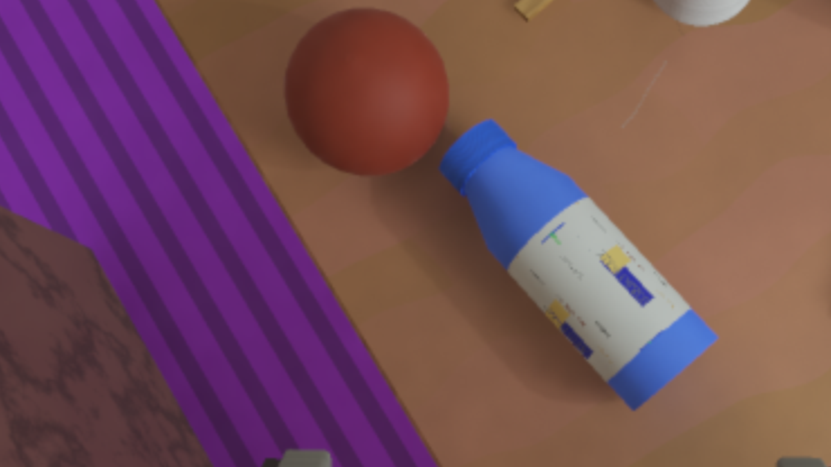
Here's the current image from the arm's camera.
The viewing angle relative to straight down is 16 degrees.
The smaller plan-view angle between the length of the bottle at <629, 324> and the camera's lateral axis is 50 degrees.
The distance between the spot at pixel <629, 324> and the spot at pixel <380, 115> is 0.12 m.
